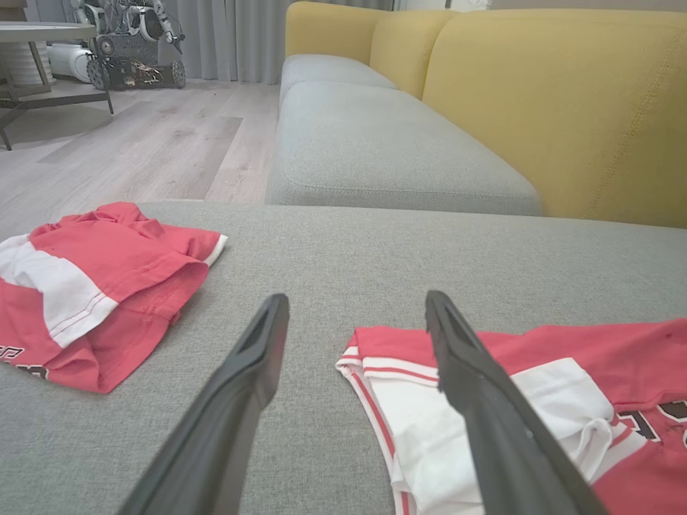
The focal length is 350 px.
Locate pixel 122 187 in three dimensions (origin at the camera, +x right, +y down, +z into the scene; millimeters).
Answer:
(-831, -265, 1335)

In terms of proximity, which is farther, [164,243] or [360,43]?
[360,43]

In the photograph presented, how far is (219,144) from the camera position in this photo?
1.83 m

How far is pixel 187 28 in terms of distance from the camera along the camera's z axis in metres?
3.24

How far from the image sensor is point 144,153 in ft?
5.39

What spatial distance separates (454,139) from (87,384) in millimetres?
899

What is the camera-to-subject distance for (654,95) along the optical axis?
0.56 metres

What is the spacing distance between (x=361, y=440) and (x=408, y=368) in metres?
0.06

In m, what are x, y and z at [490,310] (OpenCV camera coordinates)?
(0.132, 0.048, 0.306)

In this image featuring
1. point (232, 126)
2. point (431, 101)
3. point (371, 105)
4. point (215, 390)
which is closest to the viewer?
point (215, 390)

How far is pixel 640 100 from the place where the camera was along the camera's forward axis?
576 mm

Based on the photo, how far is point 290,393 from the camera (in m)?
0.23

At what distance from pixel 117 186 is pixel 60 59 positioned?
7.769ft

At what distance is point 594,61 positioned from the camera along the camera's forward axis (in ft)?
2.16

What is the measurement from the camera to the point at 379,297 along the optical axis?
0.31 metres

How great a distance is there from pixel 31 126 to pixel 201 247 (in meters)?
2.23

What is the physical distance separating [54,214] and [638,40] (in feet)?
5.13

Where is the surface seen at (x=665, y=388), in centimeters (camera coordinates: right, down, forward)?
(23.9, 9.7, 23.8)

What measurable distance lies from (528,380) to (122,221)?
1.186 ft

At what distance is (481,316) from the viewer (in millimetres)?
300

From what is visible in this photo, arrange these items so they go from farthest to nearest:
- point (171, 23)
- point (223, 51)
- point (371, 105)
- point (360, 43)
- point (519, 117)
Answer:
point (223, 51)
point (171, 23)
point (360, 43)
point (371, 105)
point (519, 117)

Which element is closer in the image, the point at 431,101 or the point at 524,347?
the point at 524,347

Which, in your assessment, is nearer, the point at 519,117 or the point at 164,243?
the point at 164,243
